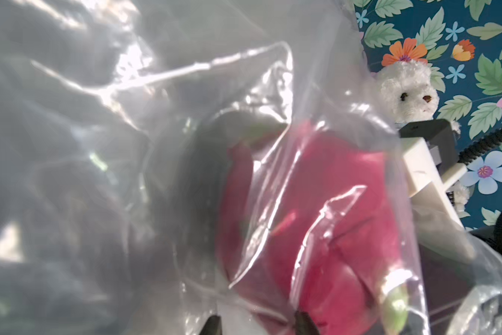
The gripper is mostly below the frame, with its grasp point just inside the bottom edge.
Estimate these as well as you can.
The gap from the gripper tips to the plastic bag seen at (481,301) is around 10.6 centimetres.
